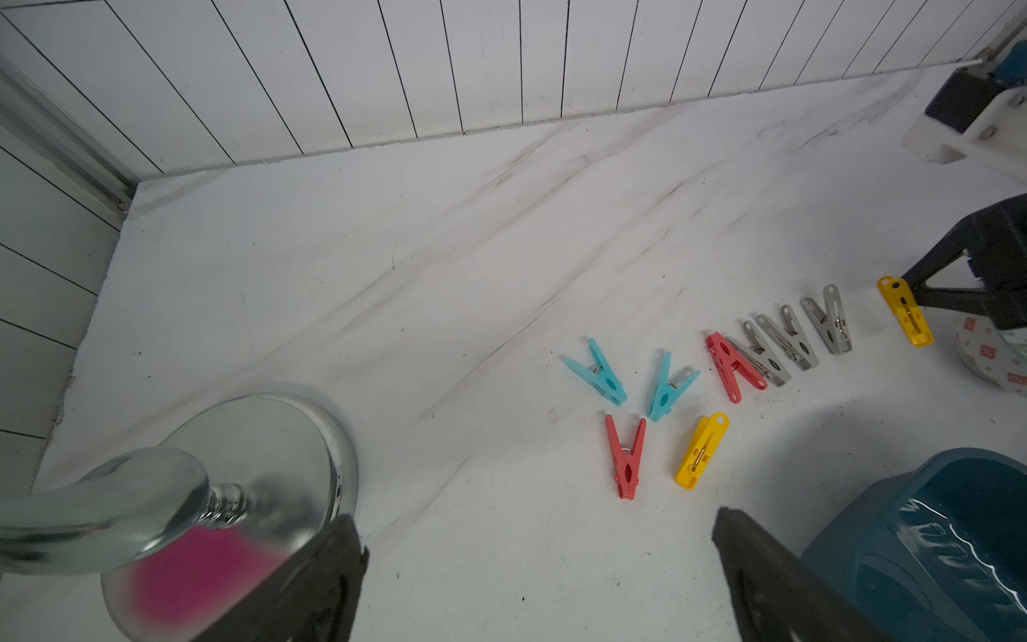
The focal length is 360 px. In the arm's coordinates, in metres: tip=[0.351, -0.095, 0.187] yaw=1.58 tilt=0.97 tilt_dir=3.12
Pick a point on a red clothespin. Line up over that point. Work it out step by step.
Red clothespin: pixel (626, 458)
Going straight down, the gripper lands at: (520, 531)
Error right in the image ≈ 0.075 m
Error up in the image ≈ 0.043 m
Image right, in the arm's axes = (cos(yaw), sin(yaw)) = (cos(1.58), sin(1.58)) = (-0.009, 1.000)
Image up, in the arm's axes = (-sin(yaw), cos(yaw)) = (-1.000, -0.009)
Move = error right × image right + error up × image up = 0.075 × (-0.009, 1.000) + 0.043 × (-1.000, -0.009) = (-0.044, 0.075) m
Goal = tip + move = (0.351, -0.095) + (-0.044, 0.075) = (0.307, -0.020) m
Length of the move = √((-0.044)² + 0.075²) = 0.087 m
Lined up already (within 0.02 m)? 0.087 ≥ 0.02, so no
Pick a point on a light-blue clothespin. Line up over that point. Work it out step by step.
Light-blue clothespin: pixel (600, 377)
Going straight down, the gripper lands at: (520, 531)
Error right in the image ≈ 0.063 m
Error up in the image ≈ 0.099 m
Image right, in the arm's axes = (cos(yaw), sin(yaw)) = (cos(1.58), sin(1.58)) = (-0.009, 1.000)
Image up, in the arm's axes = (-sin(yaw), cos(yaw)) = (-1.000, -0.009)
Move = error right × image right + error up × image up = 0.063 × (-0.009, 1.000) + 0.099 × (-1.000, -0.009) = (-0.100, 0.062) m
Goal = tip + move = (0.351, -0.095) + (-0.100, 0.062) = (0.251, -0.033) m
Length of the move = √((-0.100)² + 0.062²) = 0.118 m
Lined up already (within 0.02 m)? 0.118 ≥ 0.02, so no
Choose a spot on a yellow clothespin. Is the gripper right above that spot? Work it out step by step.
Yellow clothespin: pixel (714, 424)
Going straight down, the gripper lands at: (520, 531)
Error right in the image ≈ 0.138 m
Error up in the image ≈ 0.062 m
Image right, in the arm's axes = (cos(yaw), sin(yaw)) = (cos(1.58), sin(1.58)) = (-0.009, 1.000)
Image up, in the arm's axes = (-sin(yaw), cos(yaw)) = (-1.000, -0.009)
Move = error right × image right + error up × image up = 0.138 × (-0.009, 1.000) + 0.062 × (-1.000, -0.009) = (-0.063, 0.137) m
Goal = tip + move = (0.351, -0.095) + (-0.063, 0.137) = (0.288, 0.042) m
Length of the move = √((-0.063)² + 0.137²) = 0.151 m
Lined up (within 0.02 m)? 0.151 ≥ 0.02, so no
